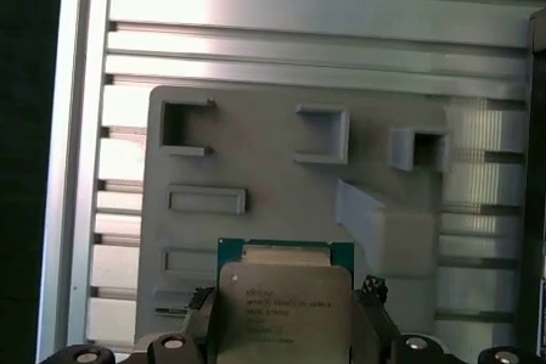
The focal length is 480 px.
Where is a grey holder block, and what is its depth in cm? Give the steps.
Pixel: (415, 147)
Edges: (388, 148), (448, 151)
Size in the image = √((448 − 388)² + (151 − 148)²) = 60 px
Physical size ≈ 4.2 cm
Depth = focal length × physical size / size in the image = 480 × 4.2 / 60 = 33.6 cm
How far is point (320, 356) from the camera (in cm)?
15.3
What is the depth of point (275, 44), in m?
0.36
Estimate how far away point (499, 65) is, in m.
0.36
